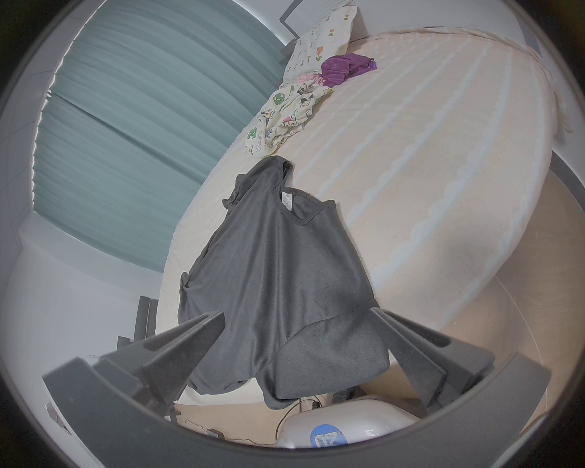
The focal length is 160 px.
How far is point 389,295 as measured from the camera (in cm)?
12.8

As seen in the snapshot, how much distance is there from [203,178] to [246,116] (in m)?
0.785

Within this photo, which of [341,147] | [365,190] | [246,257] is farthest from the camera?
[246,257]

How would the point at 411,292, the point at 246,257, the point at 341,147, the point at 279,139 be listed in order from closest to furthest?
1. the point at 411,292
2. the point at 341,147
3. the point at 246,257
4. the point at 279,139

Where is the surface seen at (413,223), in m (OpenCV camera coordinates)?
(0.122, -0.011, 0.135)

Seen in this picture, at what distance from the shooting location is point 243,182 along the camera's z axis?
378mm

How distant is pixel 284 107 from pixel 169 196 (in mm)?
1732

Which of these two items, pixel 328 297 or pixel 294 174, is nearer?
pixel 328 297

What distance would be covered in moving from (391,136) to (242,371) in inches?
16.63

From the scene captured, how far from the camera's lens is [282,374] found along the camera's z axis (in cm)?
15.1

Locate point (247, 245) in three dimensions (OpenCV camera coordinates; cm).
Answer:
(-8.8, 2.2, 30.7)

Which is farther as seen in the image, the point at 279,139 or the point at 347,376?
the point at 279,139

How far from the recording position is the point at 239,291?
0.889ft

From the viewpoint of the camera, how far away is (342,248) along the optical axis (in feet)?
0.561

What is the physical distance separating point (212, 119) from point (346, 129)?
4.973ft

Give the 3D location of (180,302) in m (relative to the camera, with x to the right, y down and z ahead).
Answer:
(-0.395, 0.240, 0.460)

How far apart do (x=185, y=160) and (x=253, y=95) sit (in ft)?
2.985

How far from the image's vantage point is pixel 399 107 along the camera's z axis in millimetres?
192

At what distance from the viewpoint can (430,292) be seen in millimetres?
105

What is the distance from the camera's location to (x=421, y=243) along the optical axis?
12.4 centimetres

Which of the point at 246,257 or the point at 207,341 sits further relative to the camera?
the point at 246,257

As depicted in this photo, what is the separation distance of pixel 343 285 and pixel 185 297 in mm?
540

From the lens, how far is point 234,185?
544 mm
